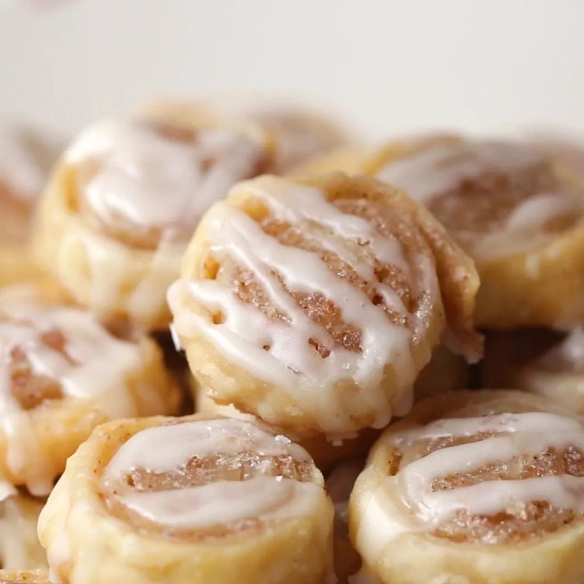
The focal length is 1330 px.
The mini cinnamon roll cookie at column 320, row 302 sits 18 cm from the camera.
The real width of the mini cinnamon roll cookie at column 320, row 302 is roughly 4 cm.
